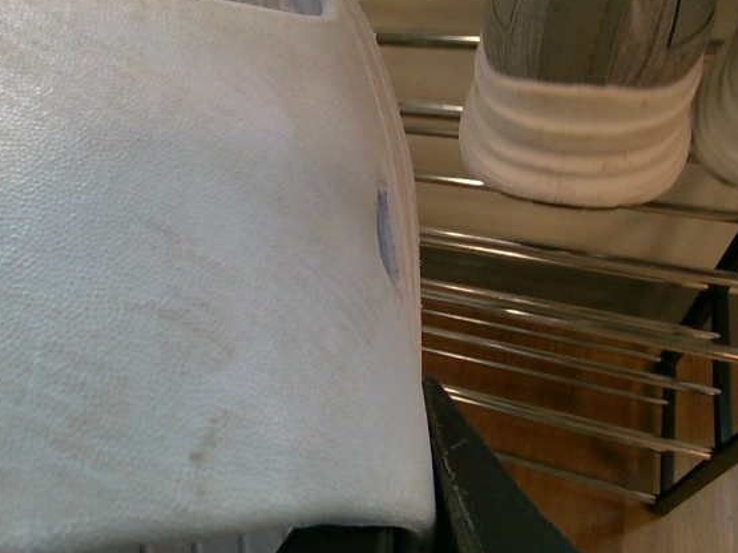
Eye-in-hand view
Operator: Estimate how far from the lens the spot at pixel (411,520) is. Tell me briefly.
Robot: The spot at pixel (411,520) has a depth from the camera of 7 cm.
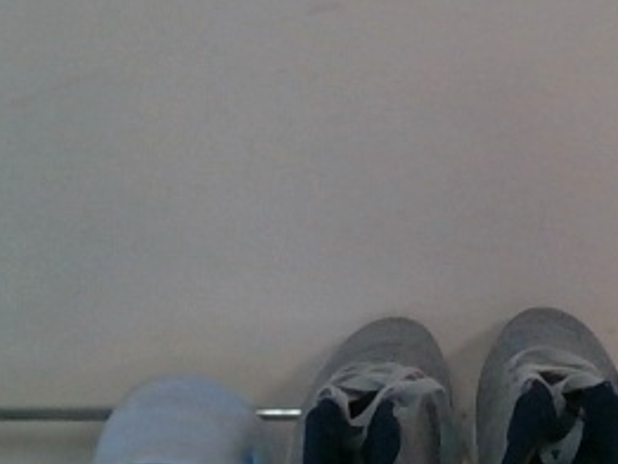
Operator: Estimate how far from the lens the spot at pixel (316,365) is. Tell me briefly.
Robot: The spot at pixel (316,365) has a depth from the camera of 63 cm.
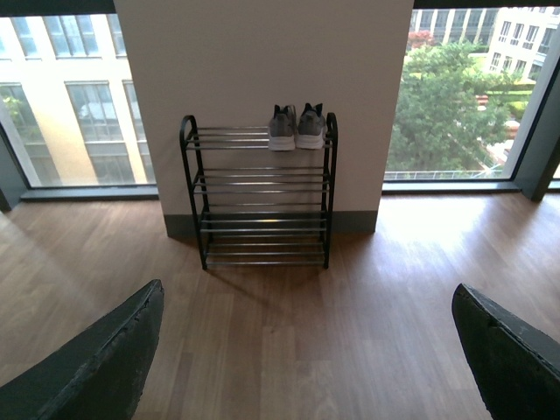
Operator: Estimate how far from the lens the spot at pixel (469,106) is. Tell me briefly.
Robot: The spot at pixel (469,106) has a depth from the camera of 149 cm.
